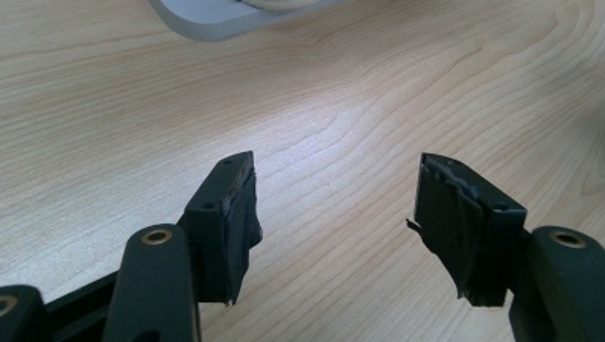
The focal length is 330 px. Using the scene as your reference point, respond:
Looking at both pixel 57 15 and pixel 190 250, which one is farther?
pixel 57 15

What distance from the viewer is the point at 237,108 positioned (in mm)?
167

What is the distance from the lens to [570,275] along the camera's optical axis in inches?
2.29

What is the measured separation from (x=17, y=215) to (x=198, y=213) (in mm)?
98

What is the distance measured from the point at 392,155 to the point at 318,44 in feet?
0.27

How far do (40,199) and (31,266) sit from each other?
0.082 feet

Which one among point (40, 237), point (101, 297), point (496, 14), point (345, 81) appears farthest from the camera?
point (496, 14)

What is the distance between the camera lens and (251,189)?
96mm

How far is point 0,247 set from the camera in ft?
0.38

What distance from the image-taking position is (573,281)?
0.06 metres

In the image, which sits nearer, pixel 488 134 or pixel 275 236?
pixel 275 236

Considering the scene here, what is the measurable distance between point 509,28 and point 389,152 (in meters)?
0.20

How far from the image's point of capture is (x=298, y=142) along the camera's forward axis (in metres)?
0.17

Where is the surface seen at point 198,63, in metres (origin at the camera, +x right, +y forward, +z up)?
(-0.054, 0.171, 0.056)

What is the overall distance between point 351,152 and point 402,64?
85mm

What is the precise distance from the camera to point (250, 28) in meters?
0.19

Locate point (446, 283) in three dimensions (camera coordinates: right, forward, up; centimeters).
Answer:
(7.2, 16.4, -5.7)

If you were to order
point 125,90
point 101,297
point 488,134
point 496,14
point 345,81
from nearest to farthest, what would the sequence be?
point 101,297, point 125,90, point 345,81, point 488,134, point 496,14

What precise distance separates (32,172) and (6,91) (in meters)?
0.04

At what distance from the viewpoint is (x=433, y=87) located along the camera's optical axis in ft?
0.72

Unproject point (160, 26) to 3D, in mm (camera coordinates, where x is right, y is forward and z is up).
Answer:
(-75, 172, 76)

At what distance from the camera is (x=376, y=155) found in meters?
0.18
